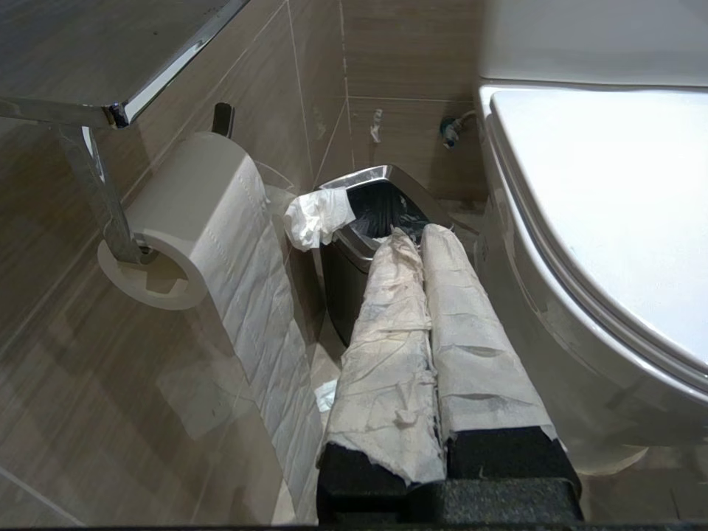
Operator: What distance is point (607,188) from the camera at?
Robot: 53.4 cm.
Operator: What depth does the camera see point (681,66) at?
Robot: 68.5 cm.
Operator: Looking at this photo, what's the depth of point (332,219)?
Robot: 77.9 cm.
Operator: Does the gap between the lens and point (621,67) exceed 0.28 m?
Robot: Yes.
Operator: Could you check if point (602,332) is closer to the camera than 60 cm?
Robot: Yes.
